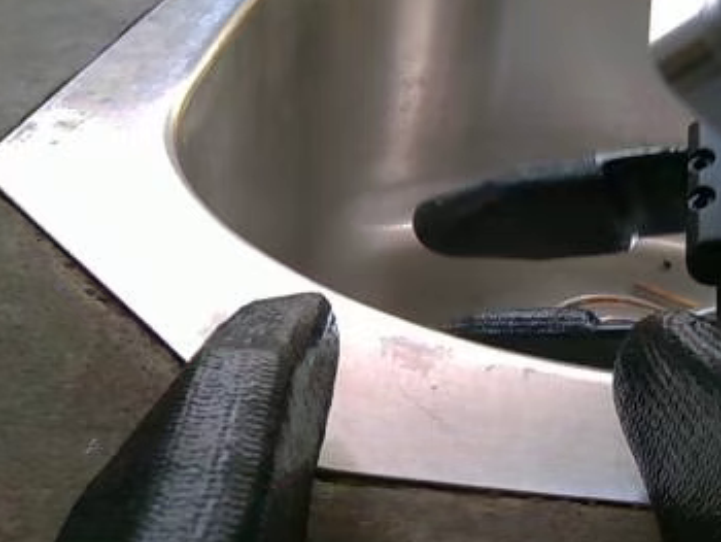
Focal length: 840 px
**From this vantage point, how far off is the spot at (176,384)? Give it in millimetres.**
86 mm

**Report the point-to-point distance between the spot at (221,293) and the spot at (62,353). Give it in millimetres.**
24 mm

**How far does the spot at (221,293) lie from the point of view of this shot? Give it in millimetres.**
128 mm

